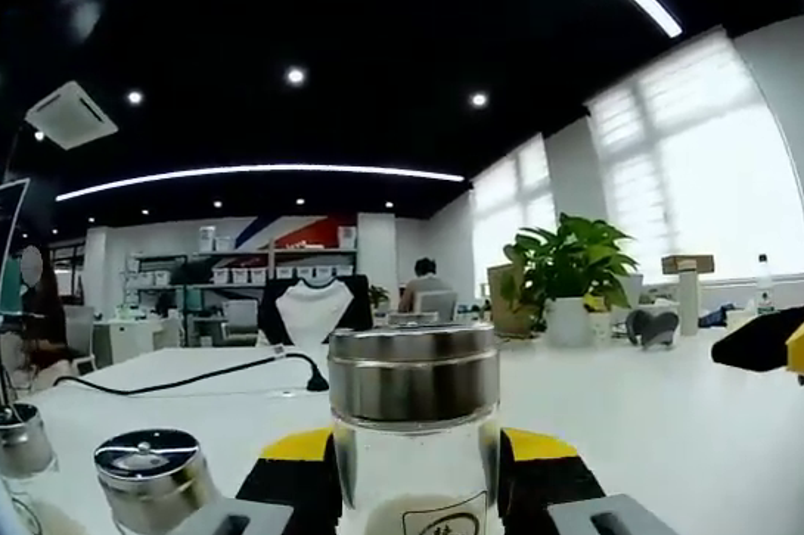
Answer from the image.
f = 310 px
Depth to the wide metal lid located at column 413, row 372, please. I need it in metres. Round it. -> Along the camera's viewing axis, the wide metal lid located at column 413, row 372 is 0.08 m out.
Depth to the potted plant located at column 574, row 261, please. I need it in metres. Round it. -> Along the camera's viewing axis, the potted plant located at column 574, row 261 is 0.72 m out.
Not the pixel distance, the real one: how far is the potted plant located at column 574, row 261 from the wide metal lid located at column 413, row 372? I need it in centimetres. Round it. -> The actual distance between the potted plant located at column 574, row 261 and the wide metal lid located at column 413, row 372 is close to 76 cm.
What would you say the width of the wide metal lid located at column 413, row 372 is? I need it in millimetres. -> The width across the wide metal lid located at column 413, row 372 works out to 25 mm.
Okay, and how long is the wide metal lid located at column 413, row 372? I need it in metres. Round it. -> Judging from the image, the wide metal lid located at column 413, row 372 is about 0.05 m long.
